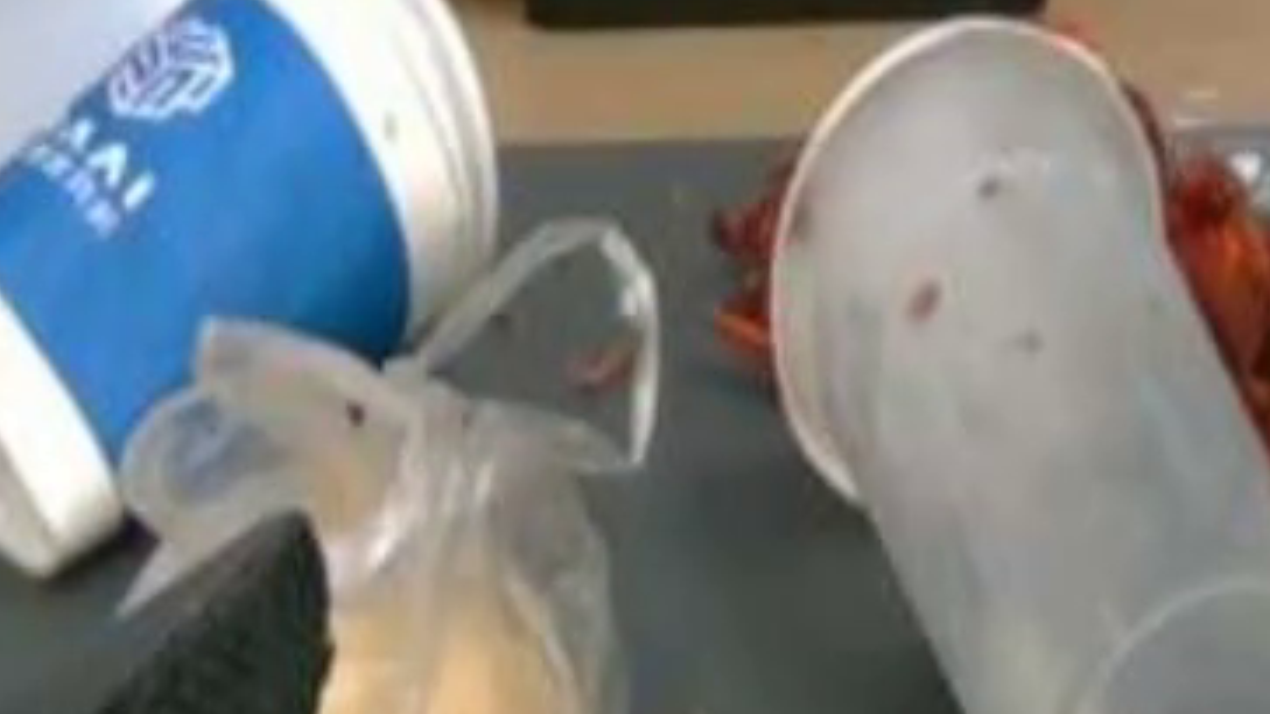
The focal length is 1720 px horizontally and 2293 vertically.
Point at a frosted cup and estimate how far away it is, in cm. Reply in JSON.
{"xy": [1005, 383], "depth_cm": 29.1}
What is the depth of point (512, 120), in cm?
62.2
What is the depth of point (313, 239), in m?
0.39
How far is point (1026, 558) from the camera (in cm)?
27.2
